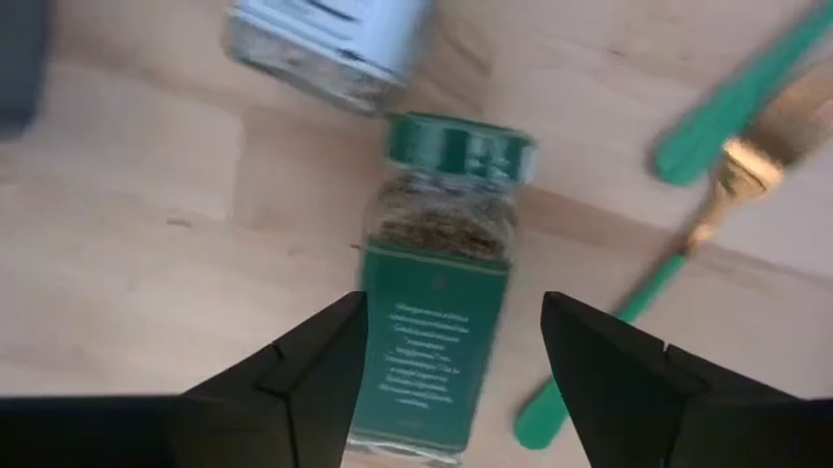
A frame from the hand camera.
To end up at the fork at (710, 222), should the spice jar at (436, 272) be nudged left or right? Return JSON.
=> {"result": "right"}
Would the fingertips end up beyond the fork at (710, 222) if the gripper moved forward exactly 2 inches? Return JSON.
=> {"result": true}
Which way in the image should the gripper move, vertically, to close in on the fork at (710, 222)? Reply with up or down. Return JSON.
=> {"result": "up"}
